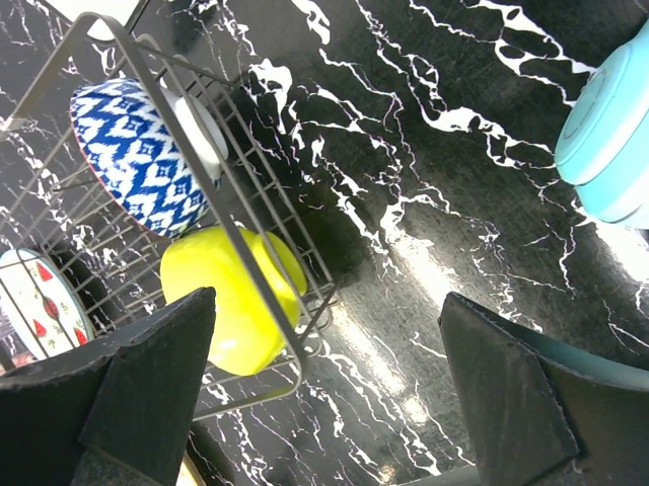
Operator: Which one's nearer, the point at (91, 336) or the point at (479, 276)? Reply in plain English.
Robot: The closer one is the point at (479, 276).
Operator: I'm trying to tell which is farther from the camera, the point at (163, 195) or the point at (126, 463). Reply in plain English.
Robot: The point at (163, 195), it's more distant.
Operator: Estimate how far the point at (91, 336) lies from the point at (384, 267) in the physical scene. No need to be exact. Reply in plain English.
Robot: Just about 443 mm.
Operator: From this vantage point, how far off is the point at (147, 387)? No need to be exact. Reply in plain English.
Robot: That's 96 mm.
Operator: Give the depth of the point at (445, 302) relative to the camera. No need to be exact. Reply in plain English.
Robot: 145 mm or so.
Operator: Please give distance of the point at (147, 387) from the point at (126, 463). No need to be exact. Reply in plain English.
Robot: ~17 mm
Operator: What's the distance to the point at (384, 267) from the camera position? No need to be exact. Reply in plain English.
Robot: Estimated at 313 mm.
